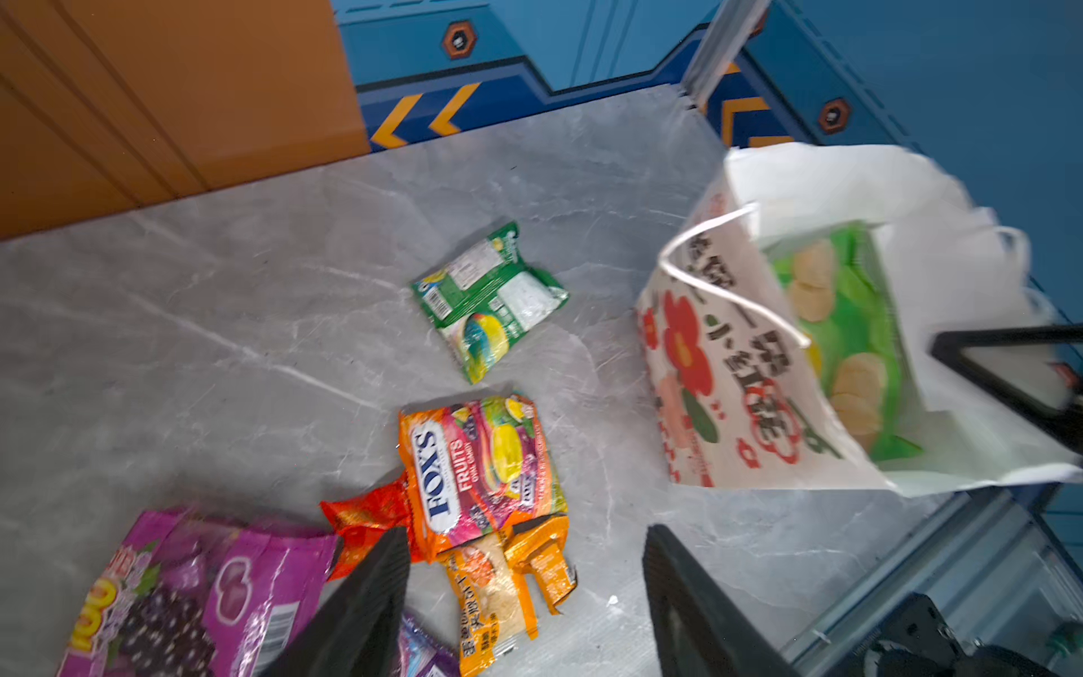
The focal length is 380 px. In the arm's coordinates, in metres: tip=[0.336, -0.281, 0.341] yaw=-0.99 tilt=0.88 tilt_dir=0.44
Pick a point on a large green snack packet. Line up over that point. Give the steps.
Large green snack packet: pixel (844, 329)
Where the gripper would land: (471, 518)
Error right in the image: about 0.258 m
Error up in the image: about 0.120 m
Image right, in the arm's axes = (cos(yaw), sin(yaw)) = (cos(-0.99), sin(-0.99)) = (0.549, -0.836)
Image up, in the arm's axes = (-sin(yaw), cos(yaw)) = (0.836, 0.549)
Move = error right * image right + error up * image up = 0.258 * (0.549, -0.836) + 0.120 * (0.836, 0.549) = (0.242, -0.150) m
New position = tip + move = (0.336, -0.281) + (0.242, -0.150) = (0.578, -0.431) m
Distance to move = sqrt(0.242^2 + (-0.150)^2) = 0.285 m
Lined up already (within 0.02 m)? 0.285 >= 0.02, so no
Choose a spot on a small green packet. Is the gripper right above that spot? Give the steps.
Small green packet: pixel (489, 300)
Where the gripper would land: (471, 518)
Error right in the image: about 0.010 m
Error up in the image: about 0.212 m
Image right, in the arm's axes = (cos(yaw), sin(yaw)) = (cos(-0.99), sin(-0.99)) = (0.549, -0.836)
Image up, in the arm's axes = (-sin(yaw), cos(yaw)) = (0.836, 0.549)
Move = error right * image right + error up * image up = 0.010 * (0.549, -0.836) + 0.212 * (0.836, 0.549) = (0.183, 0.108) m
New position = tip + move = (0.336, -0.281) + (0.183, 0.108) = (0.519, -0.173) m
Distance to move = sqrt(0.183^2 + 0.108^2) = 0.212 m
Lined up (within 0.02 m)? 0.212 >= 0.02, so no
